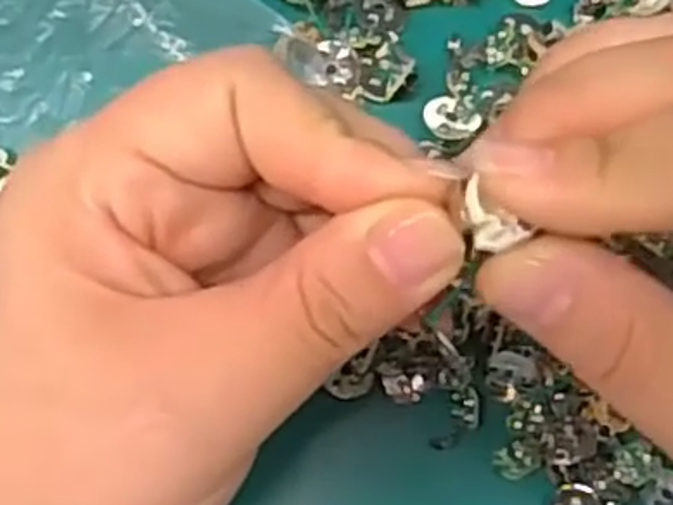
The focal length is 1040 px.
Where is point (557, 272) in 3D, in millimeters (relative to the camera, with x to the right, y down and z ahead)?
(36, 3, 168)

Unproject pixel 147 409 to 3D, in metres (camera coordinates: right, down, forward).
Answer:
(-0.029, 0.025, 0.165)

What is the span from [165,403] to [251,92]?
5.2 centimetres

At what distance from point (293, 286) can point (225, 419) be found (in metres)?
0.024

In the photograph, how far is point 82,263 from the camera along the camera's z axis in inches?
6.78

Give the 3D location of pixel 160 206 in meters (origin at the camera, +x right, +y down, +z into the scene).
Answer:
(-0.028, -0.007, 0.175)

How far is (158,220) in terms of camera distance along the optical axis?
0.176 m

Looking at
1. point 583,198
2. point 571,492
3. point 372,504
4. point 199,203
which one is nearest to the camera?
point 583,198

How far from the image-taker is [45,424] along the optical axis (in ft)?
0.547

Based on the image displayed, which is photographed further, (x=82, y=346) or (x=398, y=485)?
(x=398, y=485)

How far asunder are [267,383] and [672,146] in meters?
0.073

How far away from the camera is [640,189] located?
0.505 ft

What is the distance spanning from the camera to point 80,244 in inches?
6.80

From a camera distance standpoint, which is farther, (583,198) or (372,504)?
(372,504)

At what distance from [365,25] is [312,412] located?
155mm

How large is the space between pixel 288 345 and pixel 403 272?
0.87 inches

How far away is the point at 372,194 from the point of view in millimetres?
171

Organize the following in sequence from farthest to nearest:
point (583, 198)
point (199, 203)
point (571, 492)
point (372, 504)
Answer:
point (372, 504) → point (571, 492) → point (199, 203) → point (583, 198)

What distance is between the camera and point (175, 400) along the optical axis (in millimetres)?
165

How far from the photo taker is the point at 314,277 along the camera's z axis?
17.1cm

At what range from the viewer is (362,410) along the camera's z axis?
1.288 ft

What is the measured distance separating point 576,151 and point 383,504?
0.869 ft

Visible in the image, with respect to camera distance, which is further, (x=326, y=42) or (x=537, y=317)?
(x=326, y=42)
